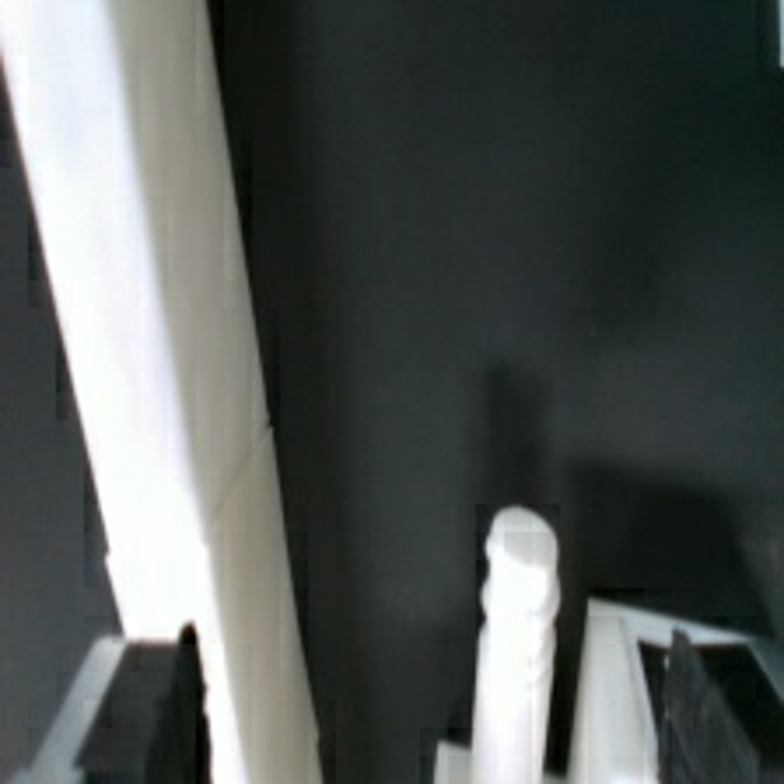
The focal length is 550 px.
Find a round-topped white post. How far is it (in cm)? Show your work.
Location: (519, 596)
Edges: (482, 644), (556, 650)
Apparent span = √((556 − 482)² + (650 − 644)²) = 74 px
Physical span ≈ 1.4 cm
Distance from the camera = focal length × physical span / apparent span = 550 × 1.4 / 74 = 10.4 cm
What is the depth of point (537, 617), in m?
0.103
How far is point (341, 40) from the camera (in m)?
0.108
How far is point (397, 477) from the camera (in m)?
0.126
